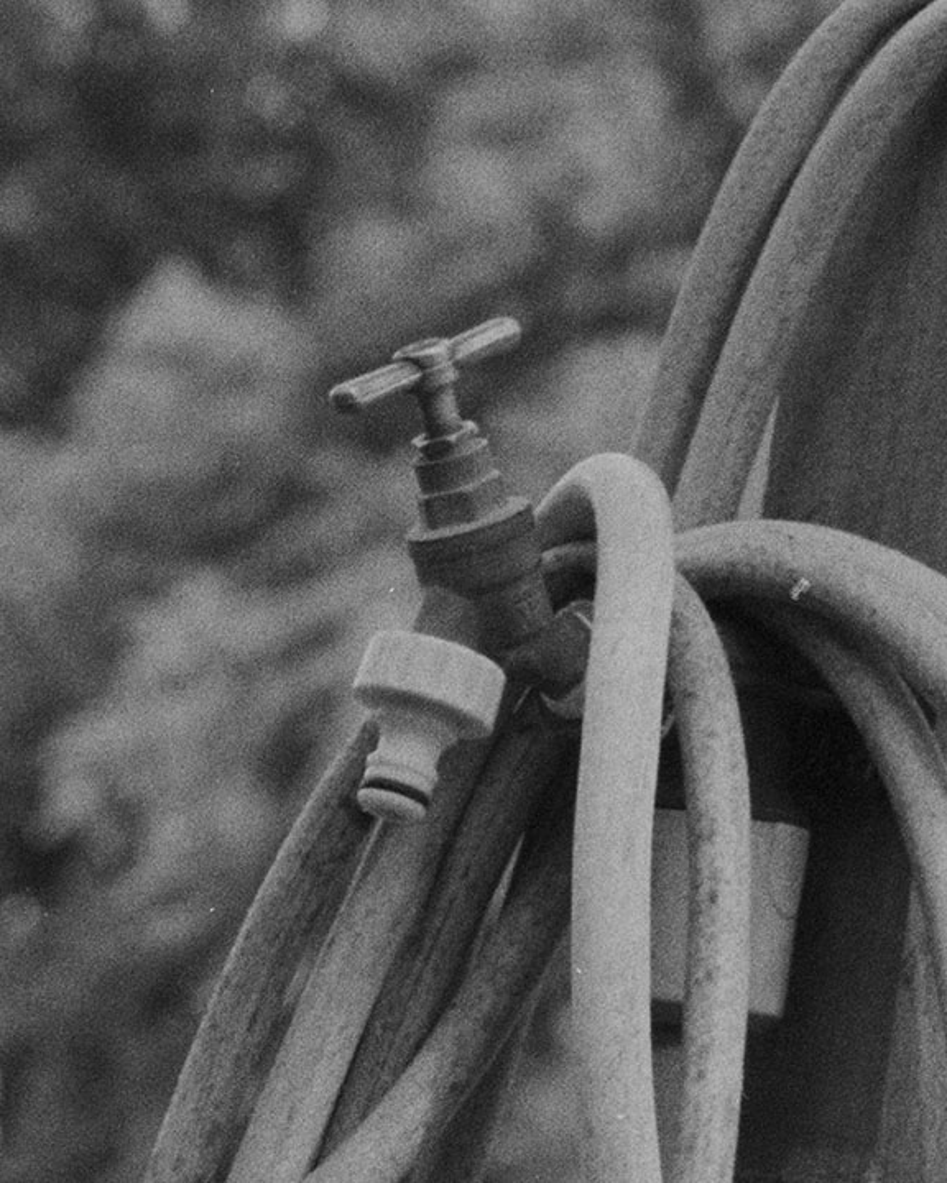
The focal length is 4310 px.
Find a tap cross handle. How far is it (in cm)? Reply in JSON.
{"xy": [429, 373], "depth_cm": 117.6}
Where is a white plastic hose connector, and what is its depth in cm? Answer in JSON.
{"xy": [420, 715], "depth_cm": 115.5}
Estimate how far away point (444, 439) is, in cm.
118.6
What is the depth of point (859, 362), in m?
1.31
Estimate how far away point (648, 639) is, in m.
1.15
